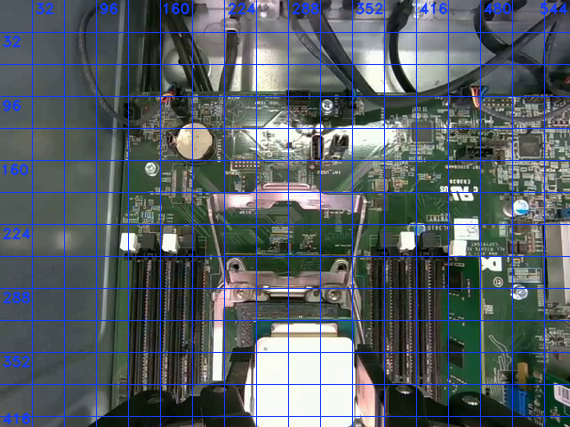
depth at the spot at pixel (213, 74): 21.3 centimetres
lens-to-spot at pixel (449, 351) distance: 16.7 centimetres
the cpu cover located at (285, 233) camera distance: 18.7 centimetres
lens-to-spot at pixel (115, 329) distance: 18.3 centimetres
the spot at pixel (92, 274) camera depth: 16.8 centimetres
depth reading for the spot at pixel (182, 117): 19.3 centimetres
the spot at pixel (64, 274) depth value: 14.7 centimetres
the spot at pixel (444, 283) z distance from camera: 17.4 centimetres
